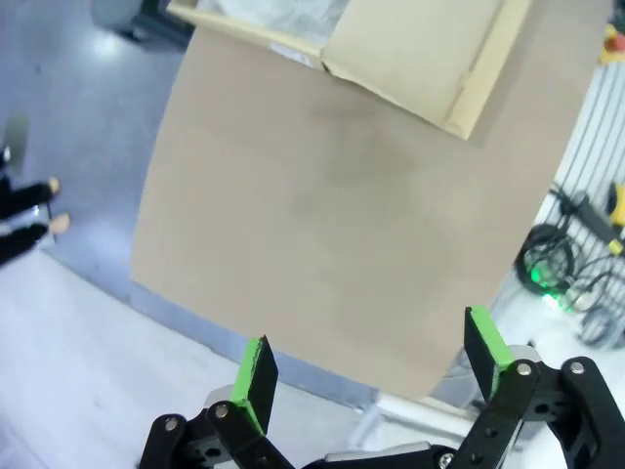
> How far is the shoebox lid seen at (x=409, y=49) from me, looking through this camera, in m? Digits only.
0.378
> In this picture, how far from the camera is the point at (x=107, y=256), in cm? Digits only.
169.6
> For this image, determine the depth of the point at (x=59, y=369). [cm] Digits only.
205.7
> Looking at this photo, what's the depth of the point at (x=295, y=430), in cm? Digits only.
183.6
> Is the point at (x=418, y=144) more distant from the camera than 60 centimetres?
No.
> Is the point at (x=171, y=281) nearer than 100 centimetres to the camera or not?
Yes.
